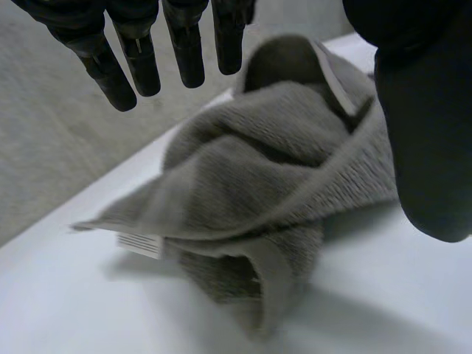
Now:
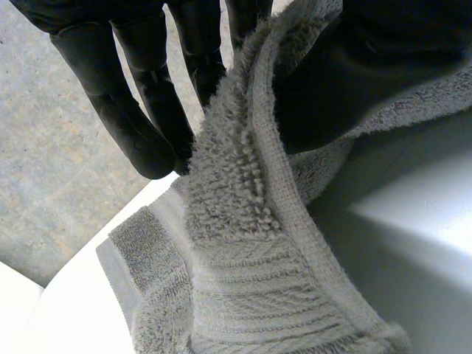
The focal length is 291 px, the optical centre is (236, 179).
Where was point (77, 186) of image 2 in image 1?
out of view
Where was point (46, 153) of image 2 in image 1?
out of view
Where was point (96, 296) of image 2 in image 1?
out of view
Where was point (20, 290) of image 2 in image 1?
out of view
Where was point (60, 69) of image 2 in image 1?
out of view
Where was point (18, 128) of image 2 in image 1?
out of view
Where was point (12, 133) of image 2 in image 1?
out of view
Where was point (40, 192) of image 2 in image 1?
out of view
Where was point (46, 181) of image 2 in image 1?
out of view
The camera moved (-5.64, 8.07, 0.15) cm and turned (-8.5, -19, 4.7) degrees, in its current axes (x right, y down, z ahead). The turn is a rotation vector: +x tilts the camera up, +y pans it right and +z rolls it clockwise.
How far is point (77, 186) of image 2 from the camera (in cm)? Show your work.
Match in image 1: out of view, so can't triangulate
Depth ~ 61.2 cm
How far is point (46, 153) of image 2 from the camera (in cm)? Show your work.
Match in image 1: out of view, so can't triangulate
Depth ~ 58.1 cm
